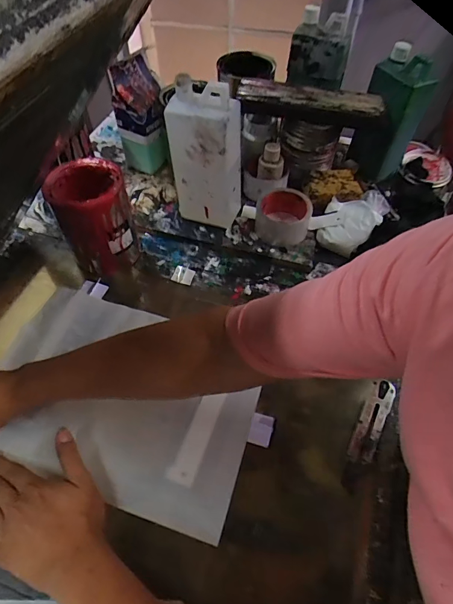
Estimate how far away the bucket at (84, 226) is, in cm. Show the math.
Endpoints: (73, 160), (108, 277)
Physical size: about 18.8 cm
Apparent size = sqrt((108 - 73)^2 + (277 - 160)^2) = 122 px
Focal length: about 380 px
Distance from the camera = focal length * physical size / apparent size = 380 * 18.8 / 122 = 58.6 cm
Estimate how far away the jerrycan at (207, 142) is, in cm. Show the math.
Endpoints: (210, 81), (210, 225)
Physical size: about 22.7 cm
Apparent size = 225 - 81 = 144 px
Distance from the camera = focal length * physical size / apparent size = 380 * 22.7 / 144 = 59.9 cm
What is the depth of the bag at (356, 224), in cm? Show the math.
Endpoints: (374, 190), (326, 249)
Physical size: about 12.8 cm
Apparent size = sqrt((374 - 326)^2 + (249 - 190)^2) = 76 px
Distance from the camera = focal length * physical size / apparent size = 380 * 12.8 / 76 = 64.0 cm
